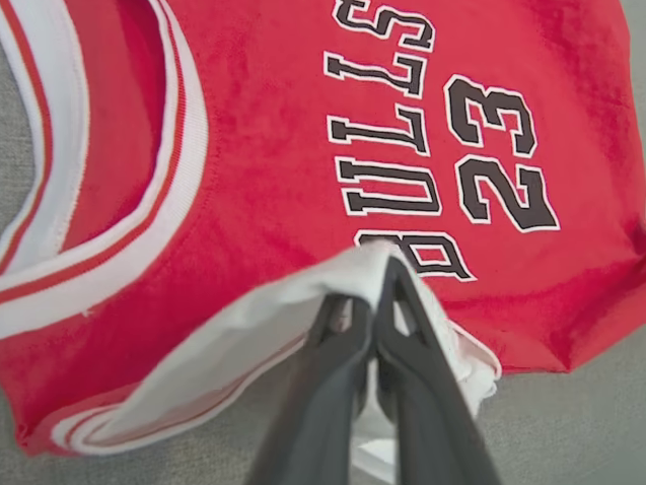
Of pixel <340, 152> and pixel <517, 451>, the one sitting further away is pixel <517, 451>.
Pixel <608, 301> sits 29.6 cm from the camera.
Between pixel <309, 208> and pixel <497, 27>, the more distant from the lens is pixel <497, 27>.
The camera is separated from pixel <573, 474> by 32.4 cm.
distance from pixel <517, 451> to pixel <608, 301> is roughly 10.6 cm
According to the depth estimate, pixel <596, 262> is 31.5 cm from the camera.
